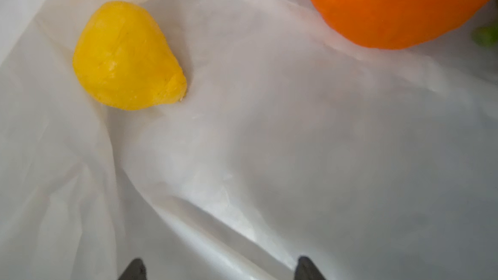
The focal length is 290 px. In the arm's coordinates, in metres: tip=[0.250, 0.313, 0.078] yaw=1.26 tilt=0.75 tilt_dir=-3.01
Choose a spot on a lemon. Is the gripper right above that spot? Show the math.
Lemon: pixel (128, 57)
Going straight down, the gripper lands at: (260, 233)
Offset right in the picture ≈ -0.051 m
Offset up in the picture ≈ 0.081 m
Picture right, in the arm's axes = (cos(yaw), sin(yaw)) = (cos(1.26), sin(1.26)) = (0.306, 0.952)
Picture up, in the arm's axes = (-sin(yaw), cos(yaw)) = (-0.952, 0.306)
Move = offset right × picture right + offset up × picture up = -0.051 × (0.306, 0.952) + 0.081 × (-0.952, 0.306) = (-0.093, -0.024) m
Target = tip + move = (0.250, 0.313) + (-0.093, -0.024) = (0.157, 0.289) m
Length of the move = √((-0.093)² + (-0.024)²) = 0.096 m
Lined up (within 0.02 m)? 0.096 ≥ 0.02, so no
